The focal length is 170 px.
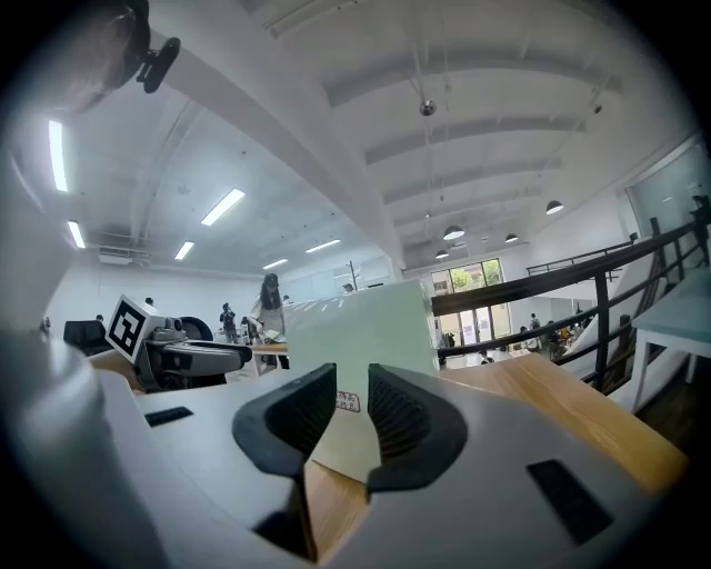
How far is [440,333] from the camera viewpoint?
711.6 cm

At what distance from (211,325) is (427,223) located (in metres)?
8.274

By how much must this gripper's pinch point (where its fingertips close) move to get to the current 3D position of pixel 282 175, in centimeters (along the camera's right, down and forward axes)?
(-142.7, -223.9, 283.6)

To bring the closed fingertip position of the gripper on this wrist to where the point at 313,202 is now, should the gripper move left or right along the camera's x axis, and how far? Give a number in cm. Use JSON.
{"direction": "left", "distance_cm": 103.0}

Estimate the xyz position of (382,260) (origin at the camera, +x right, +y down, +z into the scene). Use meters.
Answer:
(1.117, -0.822, 6.278)

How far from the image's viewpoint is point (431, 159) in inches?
119.77

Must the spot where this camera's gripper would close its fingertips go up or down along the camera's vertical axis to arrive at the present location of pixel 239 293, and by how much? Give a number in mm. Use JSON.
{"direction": "down", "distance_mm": 425}

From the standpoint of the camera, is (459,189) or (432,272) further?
(432,272)

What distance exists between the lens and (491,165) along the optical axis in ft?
10.170

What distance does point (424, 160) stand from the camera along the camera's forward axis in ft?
10.139

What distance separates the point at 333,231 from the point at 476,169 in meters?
4.774

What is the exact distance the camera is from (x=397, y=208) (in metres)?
4.848

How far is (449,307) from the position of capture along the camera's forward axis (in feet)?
2.079

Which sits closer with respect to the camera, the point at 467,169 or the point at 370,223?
the point at 370,223

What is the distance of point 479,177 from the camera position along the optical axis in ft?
11.123

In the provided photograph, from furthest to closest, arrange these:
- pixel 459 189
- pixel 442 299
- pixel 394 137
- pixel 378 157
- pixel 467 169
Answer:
pixel 459 189 > pixel 467 169 > pixel 378 157 > pixel 394 137 > pixel 442 299

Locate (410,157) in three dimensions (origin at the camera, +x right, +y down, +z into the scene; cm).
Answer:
(121.4, -265.2, 298.4)

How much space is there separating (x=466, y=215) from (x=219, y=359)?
23.621 feet

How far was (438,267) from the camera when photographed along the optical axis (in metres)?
7.038

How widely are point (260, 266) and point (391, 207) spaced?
578.9cm

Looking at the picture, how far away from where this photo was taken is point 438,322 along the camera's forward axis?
7383 millimetres

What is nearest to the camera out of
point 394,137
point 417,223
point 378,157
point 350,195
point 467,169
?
point 350,195

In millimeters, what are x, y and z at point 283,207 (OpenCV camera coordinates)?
(-1824, -1975, 4032)

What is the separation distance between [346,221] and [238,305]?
530.0 cm

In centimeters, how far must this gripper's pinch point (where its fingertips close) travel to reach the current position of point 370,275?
630.2

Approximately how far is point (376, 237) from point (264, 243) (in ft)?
15.051

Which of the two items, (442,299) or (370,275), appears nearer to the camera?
(442,299)
